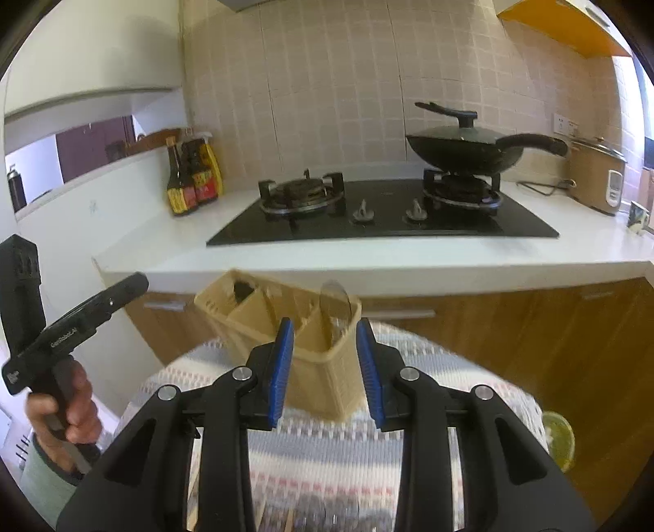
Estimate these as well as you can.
Of the white counter at (368, 261) and the striped cloth at (327, 458), the shallower in depth is the striped cloth.
Along the camera's viewing axis, the lidded wok at (461, 151) is 42.0 cm out.
Going straight from the black gas hob at (384, 220) to the striped cloth at (327, 458) covers 39.5 cm.
